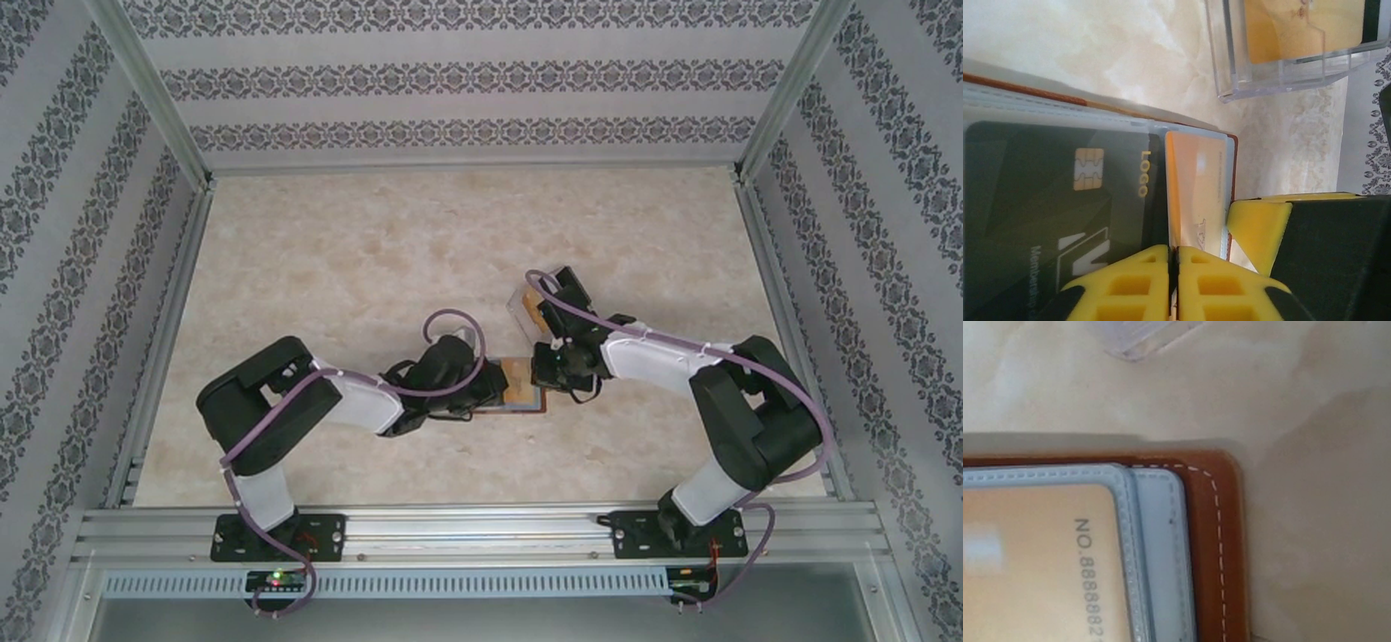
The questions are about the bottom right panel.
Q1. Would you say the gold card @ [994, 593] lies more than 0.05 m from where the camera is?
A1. Yes

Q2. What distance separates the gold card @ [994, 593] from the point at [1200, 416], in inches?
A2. 2.1 in

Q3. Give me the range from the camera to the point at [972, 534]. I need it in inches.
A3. 3.8 in

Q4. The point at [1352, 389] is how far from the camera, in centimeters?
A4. 7.5 cm

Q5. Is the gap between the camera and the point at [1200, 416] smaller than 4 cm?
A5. No

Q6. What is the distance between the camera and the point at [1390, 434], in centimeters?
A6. 7.4 cm

